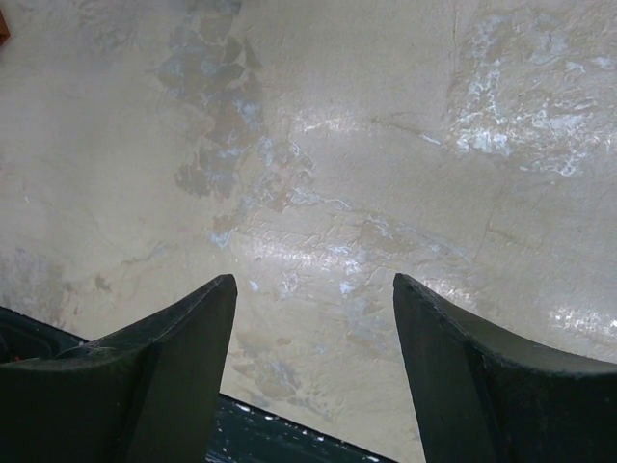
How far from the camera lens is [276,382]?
0.306 meters

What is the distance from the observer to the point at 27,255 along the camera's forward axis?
423mm

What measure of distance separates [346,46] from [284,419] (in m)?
0.281

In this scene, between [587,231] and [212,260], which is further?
[212,260]

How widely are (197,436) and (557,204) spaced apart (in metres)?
0.204

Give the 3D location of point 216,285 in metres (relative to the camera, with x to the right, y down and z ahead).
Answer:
(-0.033, 0.016, 0.127)

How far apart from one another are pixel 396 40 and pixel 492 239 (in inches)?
5.10

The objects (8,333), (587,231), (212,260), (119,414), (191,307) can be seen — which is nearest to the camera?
(119,414)

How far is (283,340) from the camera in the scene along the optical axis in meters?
0.295

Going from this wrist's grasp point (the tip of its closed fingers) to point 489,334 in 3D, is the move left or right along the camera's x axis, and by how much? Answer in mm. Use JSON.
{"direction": "right", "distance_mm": 41}

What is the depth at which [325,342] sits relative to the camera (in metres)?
0.279

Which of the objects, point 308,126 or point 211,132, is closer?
point 308,126

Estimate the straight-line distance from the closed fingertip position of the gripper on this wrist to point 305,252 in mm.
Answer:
124

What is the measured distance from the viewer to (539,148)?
202 mm

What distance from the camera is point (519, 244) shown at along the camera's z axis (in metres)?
0.214

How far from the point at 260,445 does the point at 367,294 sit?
0.172 m

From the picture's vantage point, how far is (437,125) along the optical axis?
0.221m

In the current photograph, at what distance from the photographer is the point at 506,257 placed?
218mm

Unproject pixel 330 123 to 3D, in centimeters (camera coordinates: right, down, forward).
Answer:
(0.9, -7.4, 24.8)

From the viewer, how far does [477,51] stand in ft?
0.676

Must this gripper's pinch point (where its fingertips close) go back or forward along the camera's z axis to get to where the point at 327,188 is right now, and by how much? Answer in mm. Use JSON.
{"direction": "forward", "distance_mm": 108}

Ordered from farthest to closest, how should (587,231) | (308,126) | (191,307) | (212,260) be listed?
(212,260), (308,126), (587,231), (191,307)

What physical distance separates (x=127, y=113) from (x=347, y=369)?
0.278 metres

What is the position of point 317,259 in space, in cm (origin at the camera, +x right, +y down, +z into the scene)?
(0.1, 1.6, 27.0)

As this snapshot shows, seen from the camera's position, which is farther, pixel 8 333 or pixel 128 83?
pixel 8 333

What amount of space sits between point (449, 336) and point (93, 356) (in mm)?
74

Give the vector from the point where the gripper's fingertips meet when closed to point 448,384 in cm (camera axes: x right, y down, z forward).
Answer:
(3.2, 1.7, -6.1)
